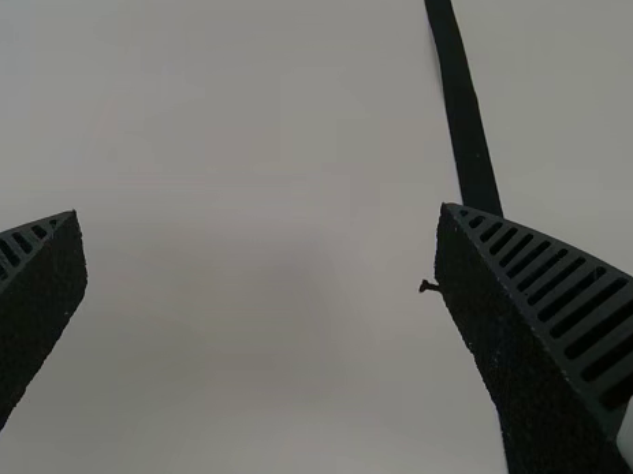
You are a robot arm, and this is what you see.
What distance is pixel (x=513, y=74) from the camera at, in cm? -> 42.0 cm.
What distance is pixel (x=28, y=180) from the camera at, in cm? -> 34.3 cm.
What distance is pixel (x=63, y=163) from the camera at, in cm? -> 35.3 cm.
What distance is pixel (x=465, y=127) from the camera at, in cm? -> 38.4 cm.
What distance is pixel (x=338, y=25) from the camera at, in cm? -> 45.3 cm.
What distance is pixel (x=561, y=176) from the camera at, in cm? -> 36.1 cm.
